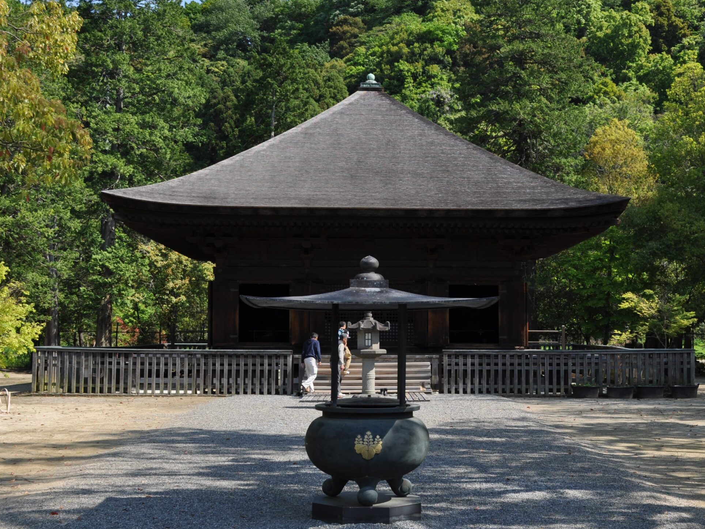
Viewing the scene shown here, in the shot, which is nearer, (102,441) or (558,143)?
(102,441)

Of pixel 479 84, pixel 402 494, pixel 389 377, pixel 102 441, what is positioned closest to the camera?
pixel 402 494

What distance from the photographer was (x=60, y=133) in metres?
11.8

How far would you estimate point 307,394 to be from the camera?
1845 cm

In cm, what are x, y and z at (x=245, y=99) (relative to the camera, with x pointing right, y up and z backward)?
(-632, 975, -4807)

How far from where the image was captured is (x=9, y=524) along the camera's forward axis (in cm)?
709

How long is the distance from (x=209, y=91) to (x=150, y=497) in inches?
1853

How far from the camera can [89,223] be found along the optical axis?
34305 mm

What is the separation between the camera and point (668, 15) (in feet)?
243

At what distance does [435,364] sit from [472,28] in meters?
28.1

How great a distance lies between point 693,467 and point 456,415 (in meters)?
5.05

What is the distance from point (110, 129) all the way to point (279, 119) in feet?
50.5

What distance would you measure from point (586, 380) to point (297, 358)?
7.25 metres

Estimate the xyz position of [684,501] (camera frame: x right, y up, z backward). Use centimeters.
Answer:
(339, -241, -817)

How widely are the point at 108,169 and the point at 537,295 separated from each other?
21248mm

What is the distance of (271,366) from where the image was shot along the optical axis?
63.8ft

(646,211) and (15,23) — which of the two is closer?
(15,23)

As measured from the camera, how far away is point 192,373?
63.7 feet

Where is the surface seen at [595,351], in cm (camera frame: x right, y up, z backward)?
(595, -212, -1966)

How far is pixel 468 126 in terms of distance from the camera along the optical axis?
3834cm

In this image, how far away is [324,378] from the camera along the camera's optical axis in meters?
19.8

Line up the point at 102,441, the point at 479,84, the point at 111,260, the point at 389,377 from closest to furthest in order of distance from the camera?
the point at 102,441 < the point at 389,377 < the point at 111,260 < the point at 479,84
